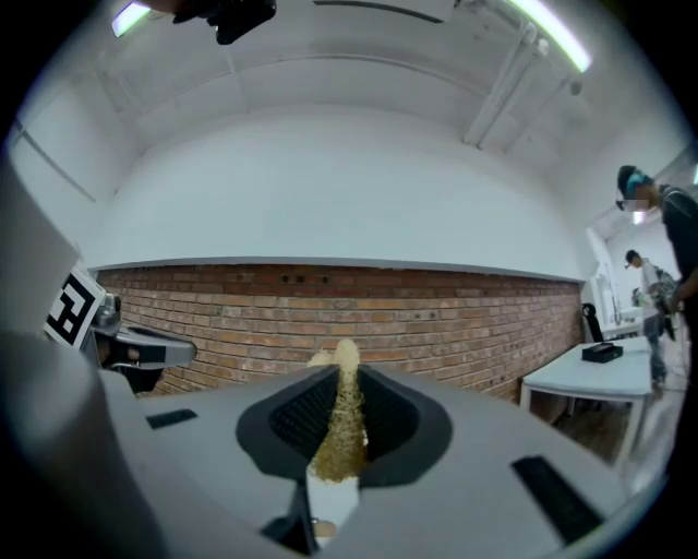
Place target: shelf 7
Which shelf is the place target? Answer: Shelf 7
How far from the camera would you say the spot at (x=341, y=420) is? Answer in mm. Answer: I'd estimate 92 mm.
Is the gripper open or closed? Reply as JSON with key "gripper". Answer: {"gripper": "closed"}
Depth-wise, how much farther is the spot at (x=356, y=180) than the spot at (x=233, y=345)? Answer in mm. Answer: Around 158 mm, I think.
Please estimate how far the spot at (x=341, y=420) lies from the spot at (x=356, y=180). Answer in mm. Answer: 948 mm
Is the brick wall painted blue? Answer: No, it's reddish-brown.
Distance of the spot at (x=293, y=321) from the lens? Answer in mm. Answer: Estimated at 703 mm.
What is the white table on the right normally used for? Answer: It is normally used for holding things or working on.
